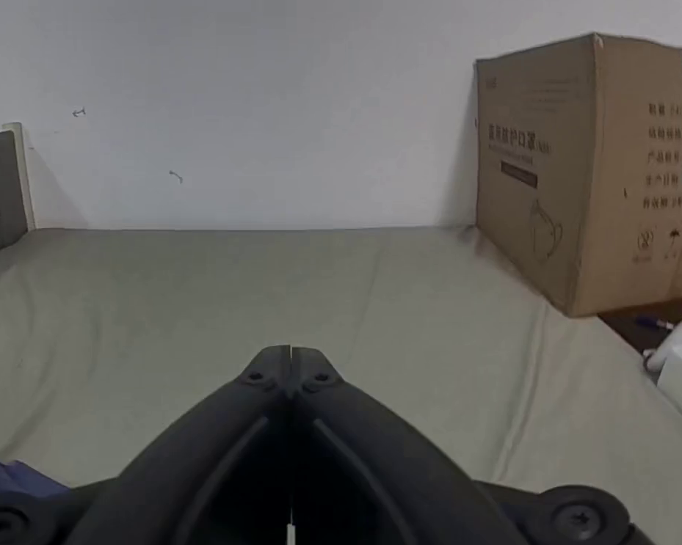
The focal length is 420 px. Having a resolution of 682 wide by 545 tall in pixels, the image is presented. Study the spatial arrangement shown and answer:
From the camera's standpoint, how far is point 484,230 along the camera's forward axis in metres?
1.202

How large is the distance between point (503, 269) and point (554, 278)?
170mm

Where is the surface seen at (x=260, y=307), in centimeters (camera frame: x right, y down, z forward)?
(-14.9, 6.8, 77.8)

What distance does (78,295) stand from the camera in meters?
0.773

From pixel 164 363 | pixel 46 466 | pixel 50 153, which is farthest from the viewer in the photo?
pixel 50 153

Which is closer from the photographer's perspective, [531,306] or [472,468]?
[472,468]

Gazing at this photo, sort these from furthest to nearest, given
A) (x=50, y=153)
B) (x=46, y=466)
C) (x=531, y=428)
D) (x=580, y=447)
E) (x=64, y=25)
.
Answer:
1. (x=50, y=153)
2. (x=64, y=25)
3. (x=531, y=428)
4. (x=580, y=447)
5. (x=46, y=466)

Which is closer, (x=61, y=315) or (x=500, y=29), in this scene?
(x=61, y=315)

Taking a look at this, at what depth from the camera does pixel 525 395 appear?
1.759ft

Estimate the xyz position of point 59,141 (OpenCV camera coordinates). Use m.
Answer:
(-0.939, -0.400, 1.133)

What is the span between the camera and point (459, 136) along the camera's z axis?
3.878 ft

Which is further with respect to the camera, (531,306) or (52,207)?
(52,207)

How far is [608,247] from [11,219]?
1.628m

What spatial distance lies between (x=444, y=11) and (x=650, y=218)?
2.672 ft

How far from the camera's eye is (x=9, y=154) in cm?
105.4

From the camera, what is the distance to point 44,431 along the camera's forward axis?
1.389 feet

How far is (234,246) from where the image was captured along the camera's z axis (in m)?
1.094

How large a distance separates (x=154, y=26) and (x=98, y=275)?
0.764m

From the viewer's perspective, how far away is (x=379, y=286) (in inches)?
34.13

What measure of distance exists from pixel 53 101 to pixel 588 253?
154.0cm

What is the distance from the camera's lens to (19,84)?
3.414 ft

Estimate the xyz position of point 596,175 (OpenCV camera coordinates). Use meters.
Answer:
(0.438, -0.139, 0.620)

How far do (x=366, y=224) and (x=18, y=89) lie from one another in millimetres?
1291
